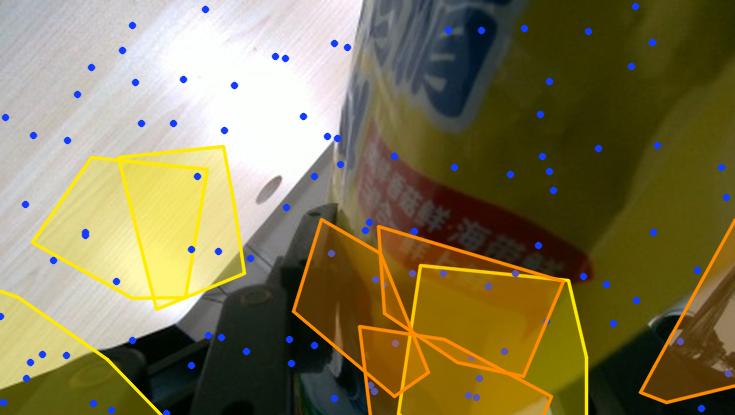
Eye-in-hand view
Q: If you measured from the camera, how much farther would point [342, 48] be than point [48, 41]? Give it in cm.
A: 25.4
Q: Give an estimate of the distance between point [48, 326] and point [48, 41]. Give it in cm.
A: 28.5
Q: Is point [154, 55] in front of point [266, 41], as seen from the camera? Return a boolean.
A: True
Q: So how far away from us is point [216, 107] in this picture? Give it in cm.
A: 30.6
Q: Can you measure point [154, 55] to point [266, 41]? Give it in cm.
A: 10.0
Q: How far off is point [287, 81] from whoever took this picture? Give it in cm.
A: 37.2
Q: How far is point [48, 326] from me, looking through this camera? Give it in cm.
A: 33.5
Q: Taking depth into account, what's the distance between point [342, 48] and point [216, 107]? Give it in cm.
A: 17.6
